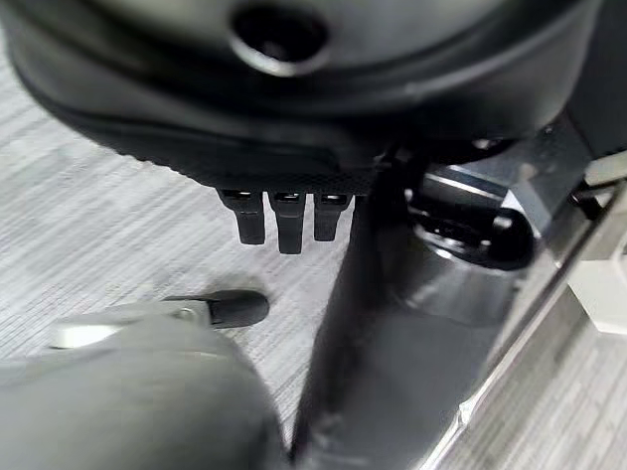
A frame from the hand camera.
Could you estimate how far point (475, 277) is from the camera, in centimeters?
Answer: 6.0 cm
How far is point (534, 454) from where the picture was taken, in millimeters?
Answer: 753 mm
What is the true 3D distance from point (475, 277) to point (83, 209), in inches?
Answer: 26.5 in
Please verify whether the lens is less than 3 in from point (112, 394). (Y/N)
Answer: N
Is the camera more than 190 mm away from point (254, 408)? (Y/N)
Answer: N
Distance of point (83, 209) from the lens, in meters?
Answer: 0.561 m
